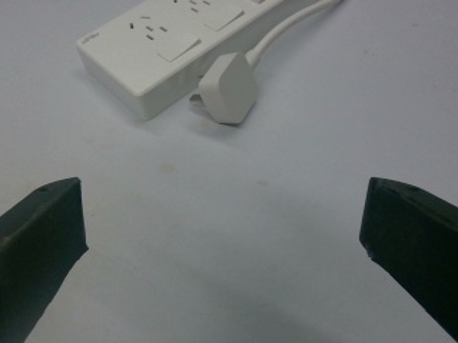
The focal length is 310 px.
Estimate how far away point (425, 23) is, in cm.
23.9
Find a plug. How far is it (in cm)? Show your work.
Pixel: (228, 83)
Edge pixels: (220, 57), (236, 123)
Span in pixels = √((236 - 220)² + (123 - 57)²) = 68 px
Actual span ≈ 4.3 cm
Depth = focal length · actual span / span in pixels = 310 · 4.3 / 68 = 19.6 cm
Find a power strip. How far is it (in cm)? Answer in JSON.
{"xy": [149, 53], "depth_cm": 21.7}
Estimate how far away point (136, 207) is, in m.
0.182
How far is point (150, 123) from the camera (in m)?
0.215
